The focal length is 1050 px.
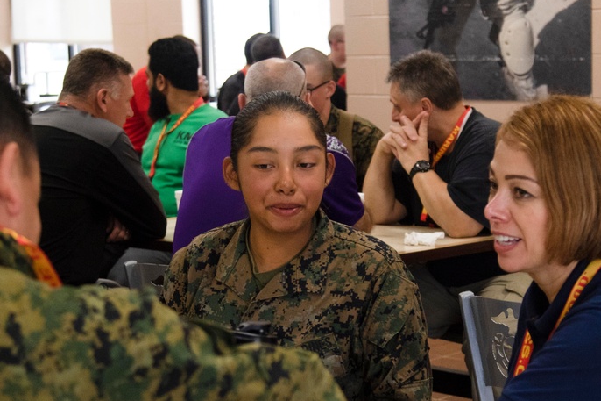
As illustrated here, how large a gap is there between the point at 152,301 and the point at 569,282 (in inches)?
35.5

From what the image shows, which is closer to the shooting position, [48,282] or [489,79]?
[48,282]

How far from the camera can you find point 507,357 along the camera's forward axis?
2347mm

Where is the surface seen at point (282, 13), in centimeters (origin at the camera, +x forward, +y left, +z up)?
(907, 15, 160)

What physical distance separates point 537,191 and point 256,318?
75 cm

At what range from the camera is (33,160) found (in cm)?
108

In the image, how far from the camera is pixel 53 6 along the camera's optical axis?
10583mm

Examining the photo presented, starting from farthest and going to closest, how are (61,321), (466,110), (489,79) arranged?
(489,79) → (466,110) → (61,321)

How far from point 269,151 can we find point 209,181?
85 centimetres

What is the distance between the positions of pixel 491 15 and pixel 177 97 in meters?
1.85

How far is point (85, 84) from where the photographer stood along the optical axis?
4.27 meters

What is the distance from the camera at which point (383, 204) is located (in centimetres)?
429

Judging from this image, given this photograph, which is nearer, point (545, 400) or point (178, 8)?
point (545, 400)

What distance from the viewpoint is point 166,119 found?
16.4 ft

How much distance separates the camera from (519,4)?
18.2ft

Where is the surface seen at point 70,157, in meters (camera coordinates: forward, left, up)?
(3.89, 0.84, 0.16)

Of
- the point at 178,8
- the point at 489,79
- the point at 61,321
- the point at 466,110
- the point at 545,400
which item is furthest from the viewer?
the point at 178,8

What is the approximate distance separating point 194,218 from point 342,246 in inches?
42.8

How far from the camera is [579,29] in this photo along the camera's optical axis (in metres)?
5.30

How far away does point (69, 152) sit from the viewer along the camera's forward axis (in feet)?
12.8

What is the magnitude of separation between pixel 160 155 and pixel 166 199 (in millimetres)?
204

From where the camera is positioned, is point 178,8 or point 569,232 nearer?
point 569,232

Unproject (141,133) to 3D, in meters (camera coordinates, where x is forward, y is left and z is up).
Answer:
(6.19, 0.92, 0.39)
